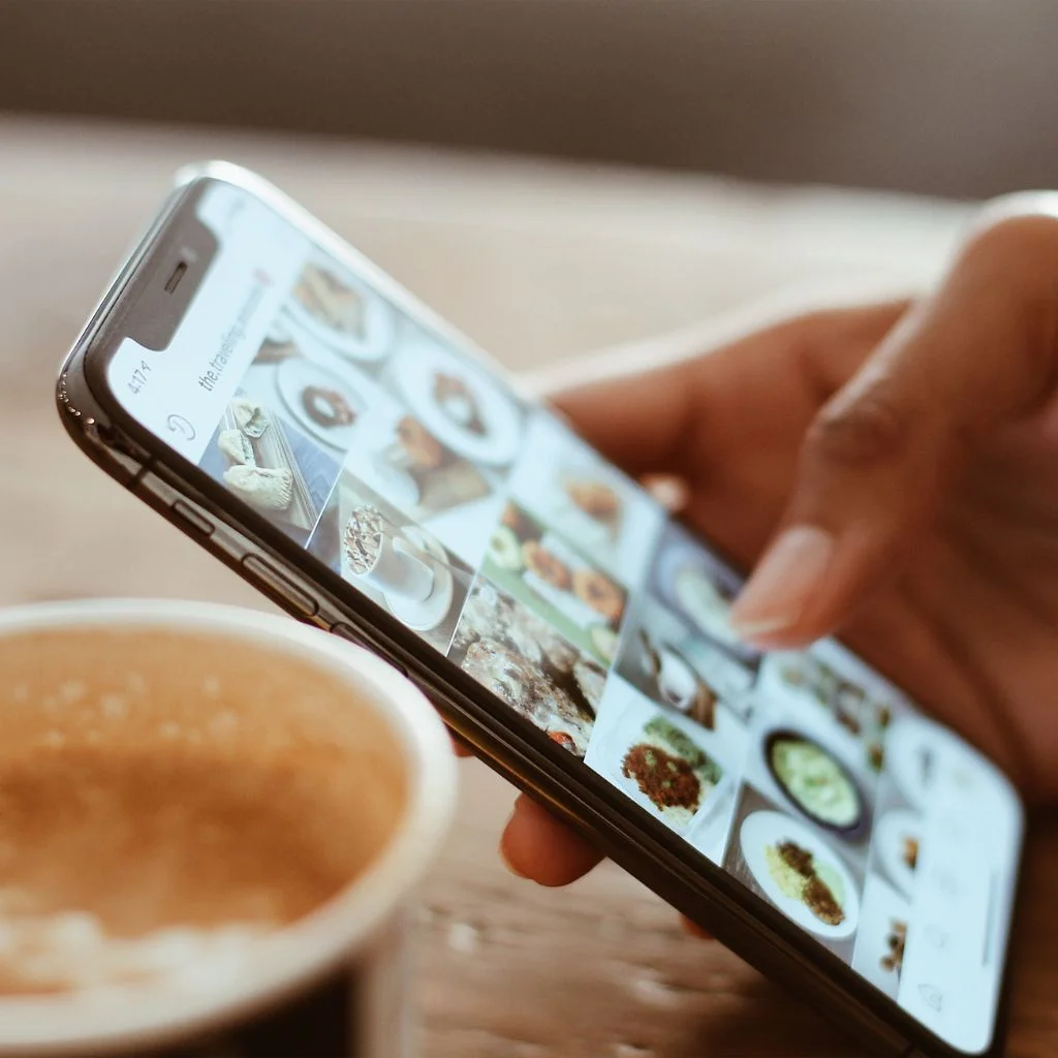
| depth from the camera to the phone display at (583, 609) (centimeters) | 21.7 |
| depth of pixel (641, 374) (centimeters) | 28.7 |
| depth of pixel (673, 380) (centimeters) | 28.9 |
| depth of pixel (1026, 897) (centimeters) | 21.4 |
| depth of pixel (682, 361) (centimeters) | 29.2 |
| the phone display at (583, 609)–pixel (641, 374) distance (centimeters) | 7.9 |
